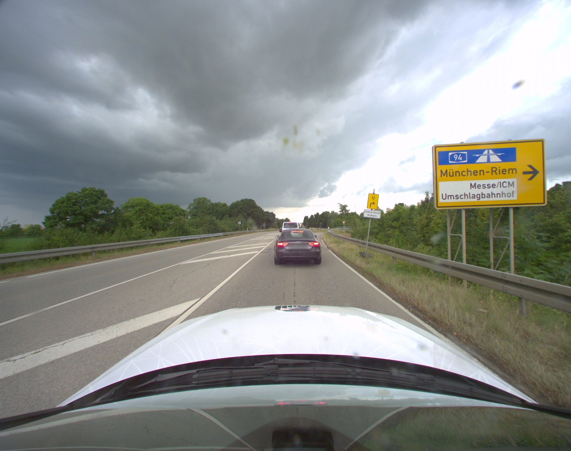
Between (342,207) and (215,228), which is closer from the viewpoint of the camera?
(215,228)

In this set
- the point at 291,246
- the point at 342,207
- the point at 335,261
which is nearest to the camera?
the point at 291,246

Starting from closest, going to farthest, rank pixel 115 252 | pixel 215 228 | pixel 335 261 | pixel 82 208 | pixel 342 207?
pixel 335 261 < pixel 115 252 < pixel 215 228 < pixel 82 208 < pixel 342 207

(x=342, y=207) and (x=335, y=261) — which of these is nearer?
(x=335, y=261)

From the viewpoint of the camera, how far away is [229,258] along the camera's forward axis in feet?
33.4

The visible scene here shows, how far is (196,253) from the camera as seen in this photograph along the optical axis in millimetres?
12476

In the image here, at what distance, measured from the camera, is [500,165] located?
194 inches

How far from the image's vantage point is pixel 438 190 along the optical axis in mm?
5024

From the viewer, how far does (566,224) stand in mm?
10151

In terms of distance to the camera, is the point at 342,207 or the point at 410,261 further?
the point at 342,207

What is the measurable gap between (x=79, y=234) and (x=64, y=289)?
11559 mm

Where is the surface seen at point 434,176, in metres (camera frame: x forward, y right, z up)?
(5.05, 3.42, 1.11)

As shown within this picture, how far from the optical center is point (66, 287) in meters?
5.51

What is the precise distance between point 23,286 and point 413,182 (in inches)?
417

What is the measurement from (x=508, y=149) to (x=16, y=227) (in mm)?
18722

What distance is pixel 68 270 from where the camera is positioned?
780 cm

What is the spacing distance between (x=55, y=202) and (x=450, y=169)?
48673mm

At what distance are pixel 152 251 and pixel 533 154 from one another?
55.8 ft

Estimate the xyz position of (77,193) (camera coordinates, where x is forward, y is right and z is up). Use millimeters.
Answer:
(35635, -35288, 5074)

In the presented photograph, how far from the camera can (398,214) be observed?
2895 centimetres

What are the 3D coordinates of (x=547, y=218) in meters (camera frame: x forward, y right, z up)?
(11.37, 13.70, 0.30)

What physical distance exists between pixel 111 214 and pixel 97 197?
11.2ft

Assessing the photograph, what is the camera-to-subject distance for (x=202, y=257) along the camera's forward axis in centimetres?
1062
